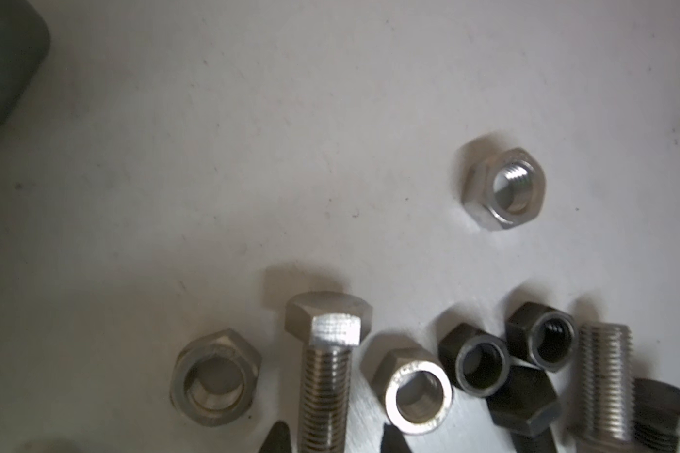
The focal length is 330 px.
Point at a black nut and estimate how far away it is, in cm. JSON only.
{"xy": [540, 327], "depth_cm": 11.7}
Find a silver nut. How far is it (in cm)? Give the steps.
Pixel: (213, 382)
Edge pixels: (175, 366), (255, 387)
Apparent span = sqrt((255 - 175)^2 + (387 - 366)^2) = 83 px
Real span: about 2.3 cm
Depth = focal length * real span / apparent span = 330 * 2.3 / 83 = 9.1 cm
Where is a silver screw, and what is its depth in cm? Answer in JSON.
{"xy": [607, 452], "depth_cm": 11.1}
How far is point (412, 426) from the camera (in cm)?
10.5
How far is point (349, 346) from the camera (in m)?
0.093
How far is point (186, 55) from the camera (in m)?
0.098
